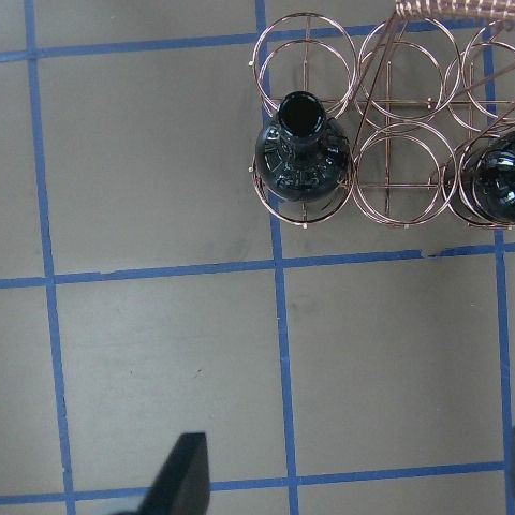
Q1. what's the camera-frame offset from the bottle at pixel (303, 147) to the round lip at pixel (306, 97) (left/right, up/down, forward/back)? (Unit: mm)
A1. 3 right, 22 up, 26 back

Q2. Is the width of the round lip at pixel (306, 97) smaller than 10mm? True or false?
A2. false

